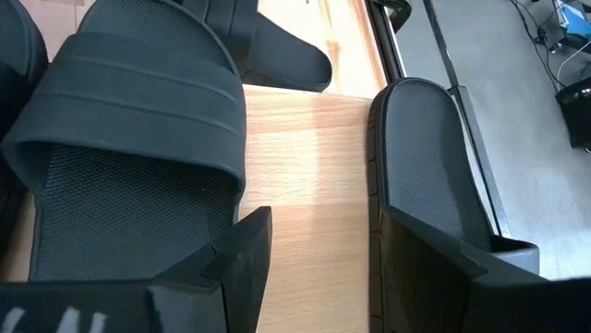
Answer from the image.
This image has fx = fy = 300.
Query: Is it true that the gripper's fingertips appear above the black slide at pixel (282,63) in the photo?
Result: no
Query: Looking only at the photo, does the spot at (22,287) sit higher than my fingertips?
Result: no
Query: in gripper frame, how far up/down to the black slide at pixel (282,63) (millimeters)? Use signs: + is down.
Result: -46
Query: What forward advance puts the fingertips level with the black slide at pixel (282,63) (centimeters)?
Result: 31.6
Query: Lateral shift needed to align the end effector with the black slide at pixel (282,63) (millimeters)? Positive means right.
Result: -35
